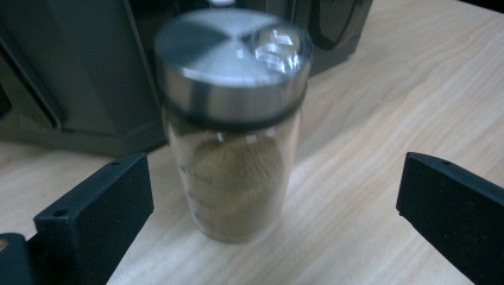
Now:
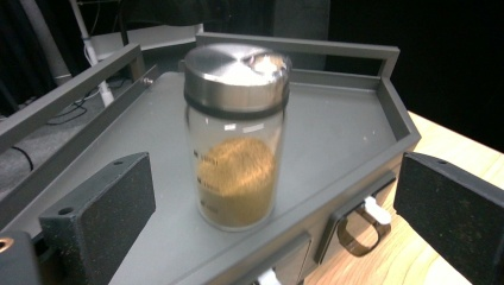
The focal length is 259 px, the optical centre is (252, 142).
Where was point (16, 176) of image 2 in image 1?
out of view
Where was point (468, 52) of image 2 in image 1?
out of view
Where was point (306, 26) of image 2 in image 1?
out of view
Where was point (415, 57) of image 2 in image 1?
out of view
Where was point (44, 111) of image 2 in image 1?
out of view
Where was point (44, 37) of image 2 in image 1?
out of view
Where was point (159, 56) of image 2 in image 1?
out of view
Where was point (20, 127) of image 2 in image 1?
out of view
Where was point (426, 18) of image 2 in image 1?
out of view
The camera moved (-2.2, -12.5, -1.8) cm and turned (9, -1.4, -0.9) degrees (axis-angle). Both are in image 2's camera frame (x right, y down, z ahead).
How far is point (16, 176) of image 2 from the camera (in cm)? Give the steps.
Match in image 1: out of view, so can't triangulate
Depth ≈ 131.4 cm
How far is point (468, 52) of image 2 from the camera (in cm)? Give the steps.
Match in image 1: out of view, so can't triangulate
Depth ≈ 76.1 cm
